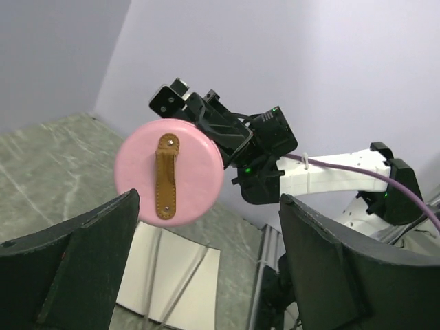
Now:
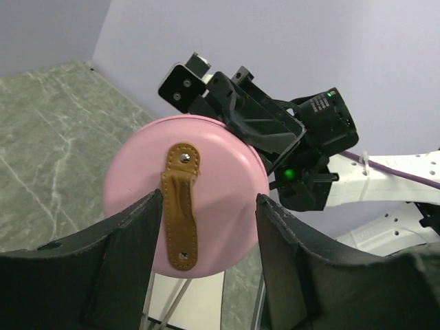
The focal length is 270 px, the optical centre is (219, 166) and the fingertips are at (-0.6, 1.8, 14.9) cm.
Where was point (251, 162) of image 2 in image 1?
[211, 148]
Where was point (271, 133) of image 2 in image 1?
[226, 133]
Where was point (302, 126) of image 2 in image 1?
[249, 131]
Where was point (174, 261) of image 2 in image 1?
[159, 213]
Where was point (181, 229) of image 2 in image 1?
[166, 190]
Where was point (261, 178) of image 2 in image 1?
[217, 160]
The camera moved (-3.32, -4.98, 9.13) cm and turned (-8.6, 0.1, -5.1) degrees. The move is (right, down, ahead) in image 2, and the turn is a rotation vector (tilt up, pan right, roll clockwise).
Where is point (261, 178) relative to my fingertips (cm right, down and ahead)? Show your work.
Same point in image 1: (217, 160)
Lens distortion: small
With the camera's turn undone = (217, 160) rotated by (8.6, -0.1, 5.1) degrees = (219, 119)
Disparity in y = 119 − 178 = -59 px
Pixels from centre = 119 − 166 = -47 px
Depth = (focal length × move down − pixels from centre × move ahead) ÷ disparity = (270 × (-4.98) − (-47) × 9.13) ÷ (-59) = (-1344.6 − (-429.11)) ÷ (-59) = -915.49 ÷ (-59) = 15.5 cm
Right of the camera = (x − centre x) × depth ÷ focal length = (261 − 219) × 15.5 ÷ 270 = 2.4 cm
Down from the camera = (y − centre y) × depth ÷ focal length = (178 − 166) × 15.5 ÷ 270 = 0.7 cm
From the fingertips = (right, down, depth) − fingertips = (2.4, 0.7, 15.5) − (-0.6, 1.8, 14.9) = (3.0, -1.1, 0.6) cm
Would closing now pinch that exact spot? maybe
